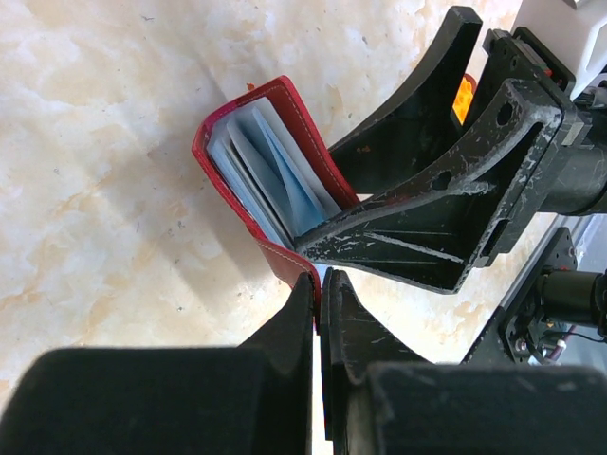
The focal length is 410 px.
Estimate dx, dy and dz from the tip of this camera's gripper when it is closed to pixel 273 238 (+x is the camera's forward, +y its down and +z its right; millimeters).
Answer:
(37, -14, -21)

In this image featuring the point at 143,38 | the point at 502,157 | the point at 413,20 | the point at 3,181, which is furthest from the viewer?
the point at 413,20

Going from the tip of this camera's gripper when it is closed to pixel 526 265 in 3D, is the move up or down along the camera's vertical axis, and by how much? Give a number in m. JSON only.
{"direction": "down", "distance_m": 0.026}

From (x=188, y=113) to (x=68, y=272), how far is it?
9.9cm

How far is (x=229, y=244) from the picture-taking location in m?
0.241

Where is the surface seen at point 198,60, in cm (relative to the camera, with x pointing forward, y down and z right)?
(22.7, -9.2, -5.7)

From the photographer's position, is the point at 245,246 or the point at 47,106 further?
the point at 245,246

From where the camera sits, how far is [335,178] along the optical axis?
19.5 cm

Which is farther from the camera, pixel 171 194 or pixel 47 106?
pixel 171 194

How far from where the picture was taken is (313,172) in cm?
19.5

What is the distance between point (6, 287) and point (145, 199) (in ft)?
0.227

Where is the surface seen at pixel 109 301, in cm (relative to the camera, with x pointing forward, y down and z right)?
(20.3, 3.6, -9.4)

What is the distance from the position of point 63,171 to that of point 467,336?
0.366 metres

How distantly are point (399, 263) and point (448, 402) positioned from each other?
0.568 feet

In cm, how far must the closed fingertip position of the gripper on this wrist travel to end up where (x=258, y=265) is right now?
11.0

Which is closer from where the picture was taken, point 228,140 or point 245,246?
point 228,140

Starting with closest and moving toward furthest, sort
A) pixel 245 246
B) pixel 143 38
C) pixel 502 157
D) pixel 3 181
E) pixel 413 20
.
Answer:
1. pixel 502 157
2. pixel 3 181
3. pixel 143 38
4. pixel 245 246
5. pixel 413 20

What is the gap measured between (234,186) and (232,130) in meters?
0.025

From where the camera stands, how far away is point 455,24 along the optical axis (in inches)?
7.13

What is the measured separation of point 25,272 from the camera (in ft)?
0.599

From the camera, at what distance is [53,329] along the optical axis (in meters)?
0.190

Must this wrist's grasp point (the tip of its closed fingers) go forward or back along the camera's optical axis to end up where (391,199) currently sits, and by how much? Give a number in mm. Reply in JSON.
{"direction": "forward", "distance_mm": 25}

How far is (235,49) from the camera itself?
0.785 ft

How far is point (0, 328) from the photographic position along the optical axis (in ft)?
0.584

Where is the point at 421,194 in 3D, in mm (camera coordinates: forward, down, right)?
(164, -13, 48)

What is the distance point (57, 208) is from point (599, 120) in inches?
9.58

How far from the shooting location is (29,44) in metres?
0.182
